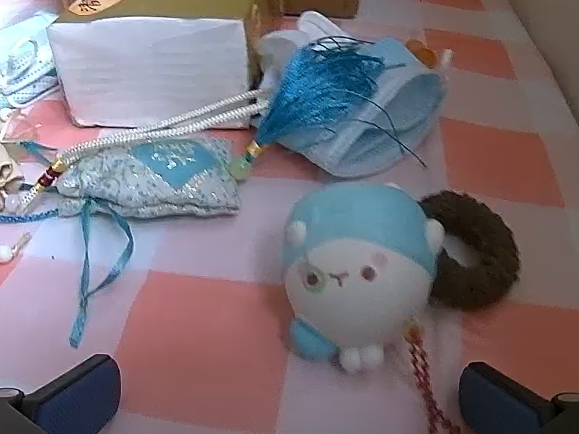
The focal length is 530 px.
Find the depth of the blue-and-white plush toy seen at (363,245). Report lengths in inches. Around 5.5 inches.
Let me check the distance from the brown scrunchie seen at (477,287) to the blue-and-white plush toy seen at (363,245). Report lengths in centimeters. Around 5.3 centimeters.
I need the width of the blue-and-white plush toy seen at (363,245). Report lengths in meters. Around 0.042 meters.
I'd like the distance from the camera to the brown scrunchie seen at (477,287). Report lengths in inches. Around 6.6 inches.
